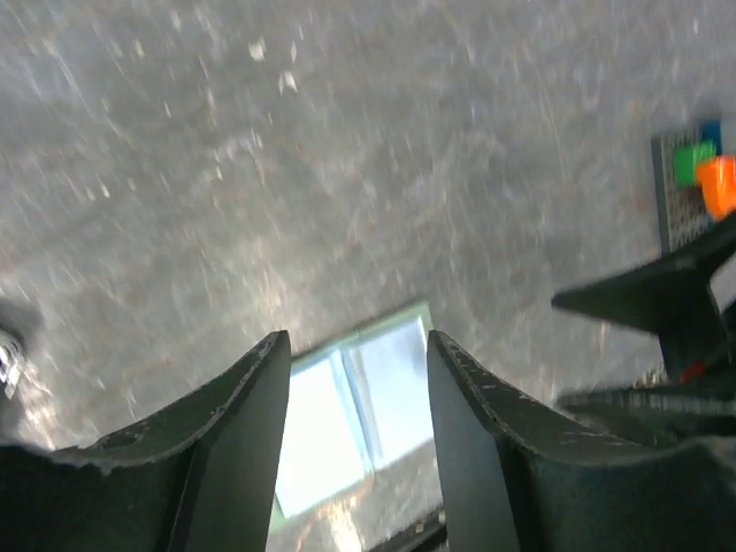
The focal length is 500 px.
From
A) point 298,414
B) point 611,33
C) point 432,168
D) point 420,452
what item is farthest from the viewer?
point 611,33

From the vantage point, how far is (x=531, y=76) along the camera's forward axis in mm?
394

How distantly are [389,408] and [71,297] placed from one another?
0.685 feet

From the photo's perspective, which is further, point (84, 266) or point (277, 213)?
point (277, 213)

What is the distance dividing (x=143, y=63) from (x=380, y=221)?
0.168m

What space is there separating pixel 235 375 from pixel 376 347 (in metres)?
0.241

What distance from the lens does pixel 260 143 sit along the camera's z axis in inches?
11.68

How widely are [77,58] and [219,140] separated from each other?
0.078 meters

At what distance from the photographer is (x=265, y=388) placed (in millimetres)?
106

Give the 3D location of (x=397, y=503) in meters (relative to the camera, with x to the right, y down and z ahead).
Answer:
(0.022, 0.172, 0.376)

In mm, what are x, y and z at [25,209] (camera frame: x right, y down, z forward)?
(-170, -33, 244)

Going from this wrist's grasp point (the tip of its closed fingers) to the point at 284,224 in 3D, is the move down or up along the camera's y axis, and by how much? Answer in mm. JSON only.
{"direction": "up", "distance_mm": 51}

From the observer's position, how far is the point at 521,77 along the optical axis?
0.389 m

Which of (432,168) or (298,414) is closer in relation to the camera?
(298,414)

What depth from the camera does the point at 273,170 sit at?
0.302m

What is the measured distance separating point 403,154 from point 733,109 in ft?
1.404

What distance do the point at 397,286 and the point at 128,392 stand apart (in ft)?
0.599

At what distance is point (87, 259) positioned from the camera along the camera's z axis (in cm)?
25.9

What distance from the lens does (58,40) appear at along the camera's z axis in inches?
9.58

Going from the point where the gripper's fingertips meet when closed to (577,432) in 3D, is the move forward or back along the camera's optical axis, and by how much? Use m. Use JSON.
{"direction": "back", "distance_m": 0.074}

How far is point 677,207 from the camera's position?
49.1cm

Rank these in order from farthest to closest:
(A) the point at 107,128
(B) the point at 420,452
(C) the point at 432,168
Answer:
(B) the point at 420,452 > (C) the point at 432,168 > (A) the point at 107,128

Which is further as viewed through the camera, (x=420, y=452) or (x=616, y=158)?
(x=616, y=158)

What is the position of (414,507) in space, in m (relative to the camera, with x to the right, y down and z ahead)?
(0.036, 0.180, 0.384)

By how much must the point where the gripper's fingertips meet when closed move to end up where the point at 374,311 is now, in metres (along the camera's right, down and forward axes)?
(0.007, 0.005, 0.198)

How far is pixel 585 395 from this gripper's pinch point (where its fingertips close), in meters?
0.181

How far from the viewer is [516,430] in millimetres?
76
